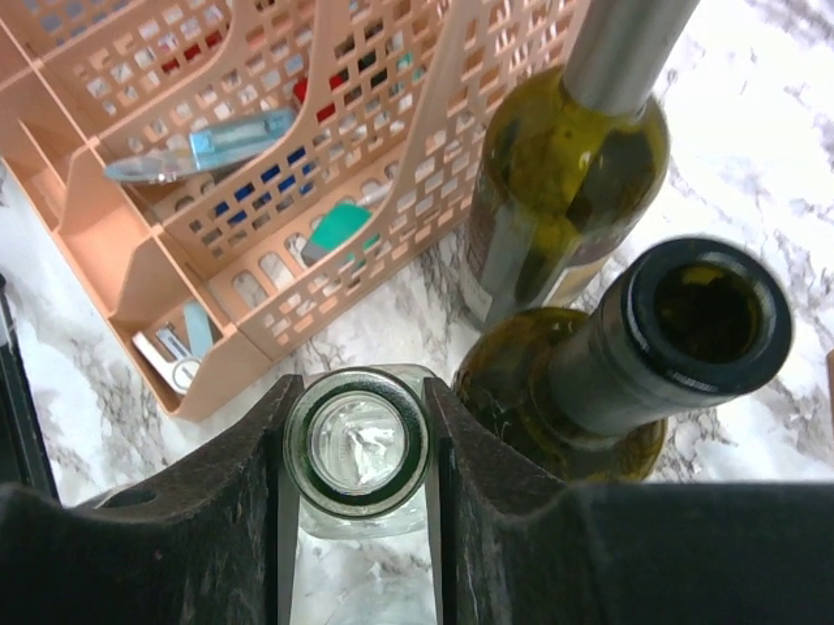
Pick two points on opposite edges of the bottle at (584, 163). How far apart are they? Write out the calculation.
Actual size ≈ 7.0 cm
Edge pixels: (483, 142), (662, 180)
Size in pixels = √((662 − 483)² + (180 − 142)²) = 183 px
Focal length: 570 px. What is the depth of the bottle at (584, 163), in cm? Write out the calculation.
Depth = focal length × actual size / size in pixels = 570 × 7.0 / 183 = 21.8 cm
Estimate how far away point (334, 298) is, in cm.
37.7
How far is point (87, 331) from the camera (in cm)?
41.1
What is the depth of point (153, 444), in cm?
38.4
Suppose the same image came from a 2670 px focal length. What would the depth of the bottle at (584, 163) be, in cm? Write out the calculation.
Depth = focal length × actual size / size in pixels = 2670 × 7.0 / 183 = 102.1 cm
